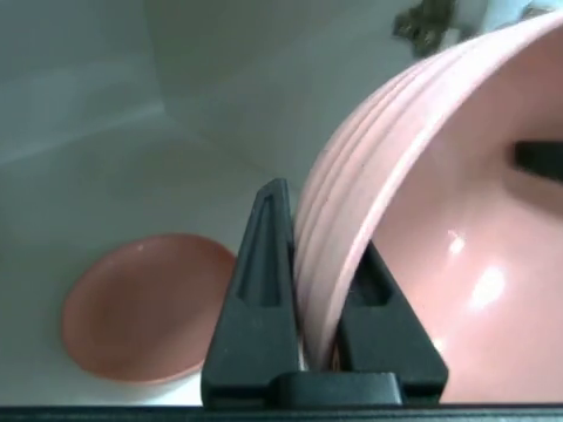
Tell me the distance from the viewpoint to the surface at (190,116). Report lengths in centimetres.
59.9
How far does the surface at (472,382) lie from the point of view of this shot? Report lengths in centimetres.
15.6
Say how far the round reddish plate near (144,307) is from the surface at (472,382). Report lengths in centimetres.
28.4
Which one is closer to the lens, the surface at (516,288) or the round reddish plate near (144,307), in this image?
surface at (516,288)
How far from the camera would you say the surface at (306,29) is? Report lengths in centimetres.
38.5
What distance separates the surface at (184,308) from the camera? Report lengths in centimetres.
35.2
